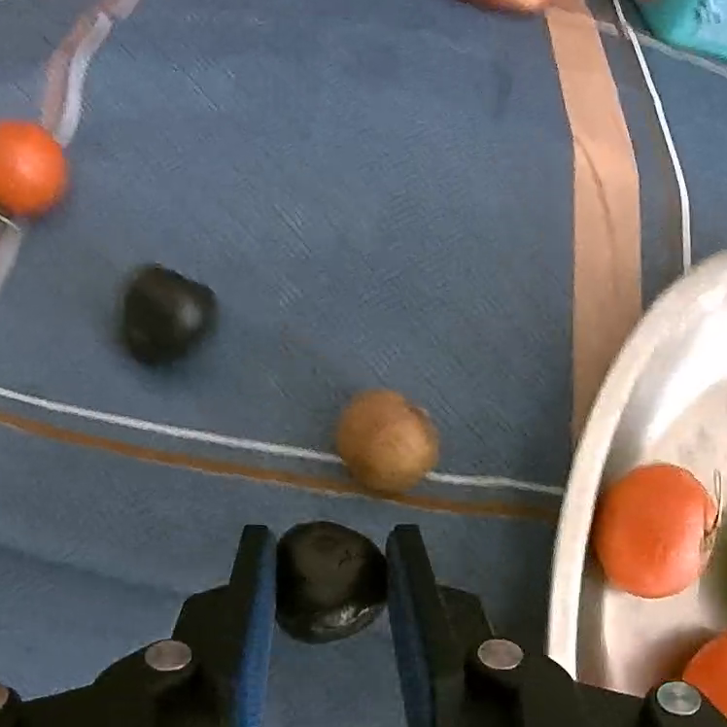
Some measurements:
### For someone facing the camera, would it be right to tell them the orange at (653,531) is on their right compared to the brown fruit at (388,443)?
No.

### Imagine a barrier running down the left edge of the frame. Which would be nearer to it sideways, the brown fruit at (388,443) or the orange at (653,531)?
The brown fruit.

